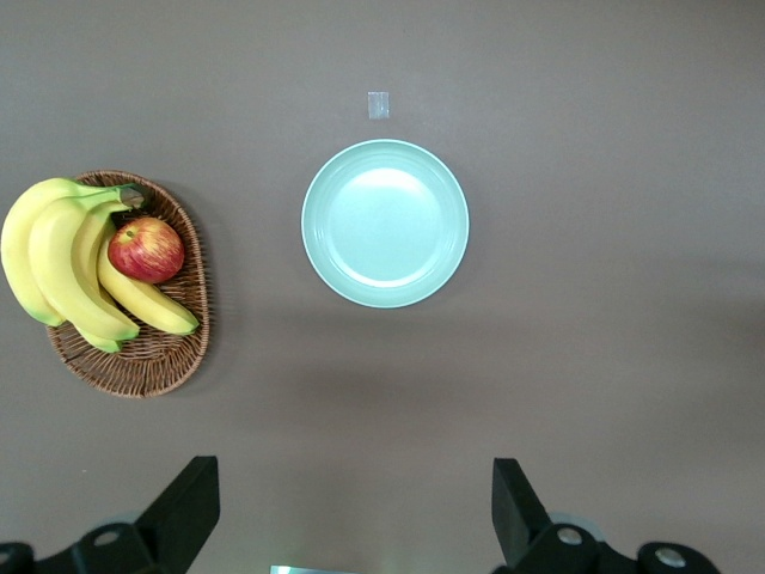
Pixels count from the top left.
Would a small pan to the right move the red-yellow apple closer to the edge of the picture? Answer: yes
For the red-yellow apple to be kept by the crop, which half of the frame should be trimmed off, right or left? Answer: right
